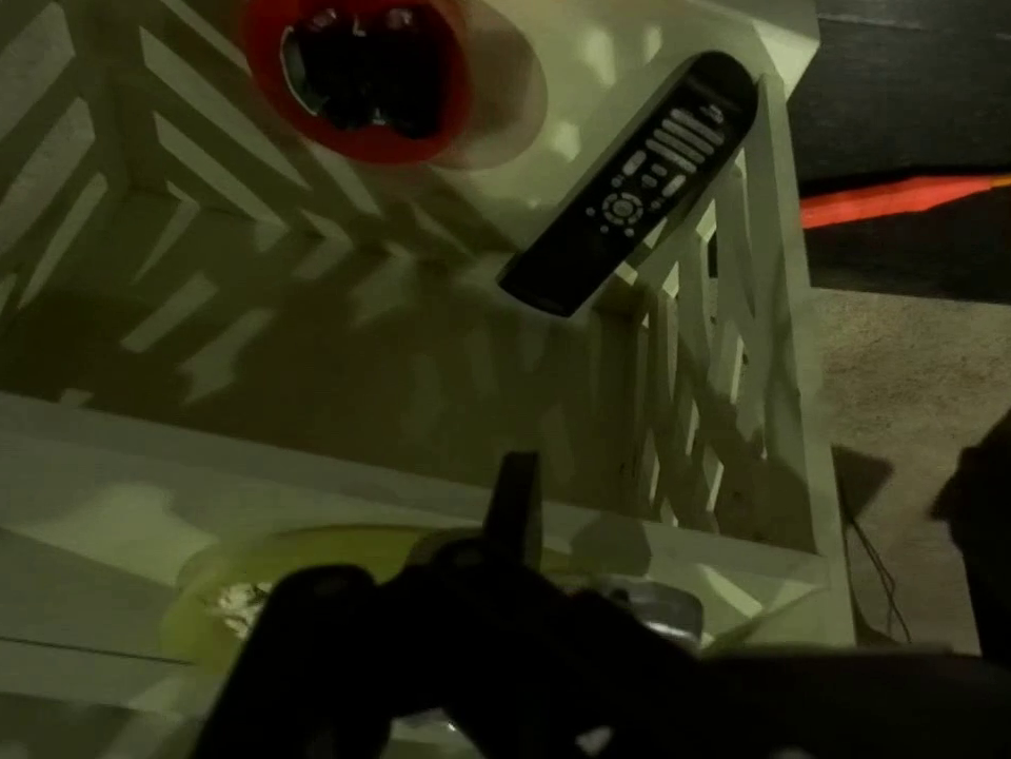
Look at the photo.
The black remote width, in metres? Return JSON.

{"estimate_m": 0.053}

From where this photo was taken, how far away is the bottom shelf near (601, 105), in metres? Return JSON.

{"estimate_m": 0.470}

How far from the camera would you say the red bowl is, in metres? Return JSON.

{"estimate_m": 0.444}

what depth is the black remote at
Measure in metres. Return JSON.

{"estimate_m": 0.489}

